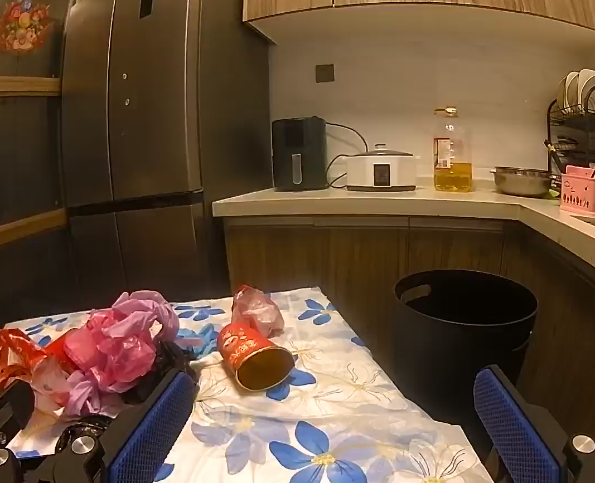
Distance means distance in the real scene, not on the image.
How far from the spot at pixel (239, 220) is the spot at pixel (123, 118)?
My estimate is 561mm.
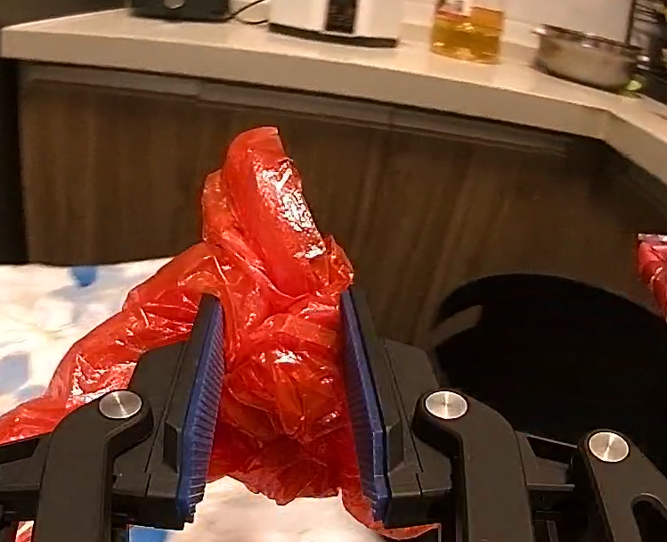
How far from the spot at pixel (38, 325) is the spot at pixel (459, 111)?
My estimate is 619mm.
